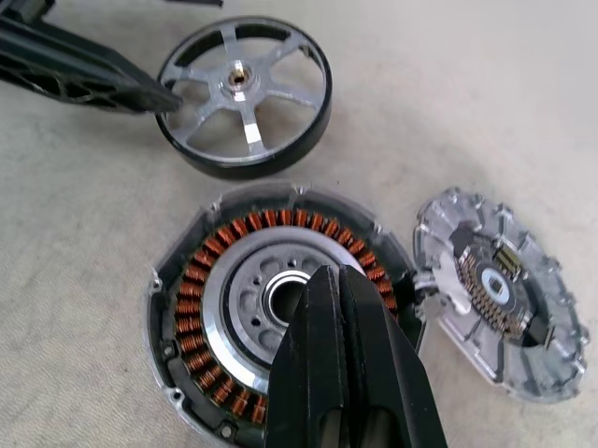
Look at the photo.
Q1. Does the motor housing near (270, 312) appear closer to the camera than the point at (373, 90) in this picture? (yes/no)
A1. Yes

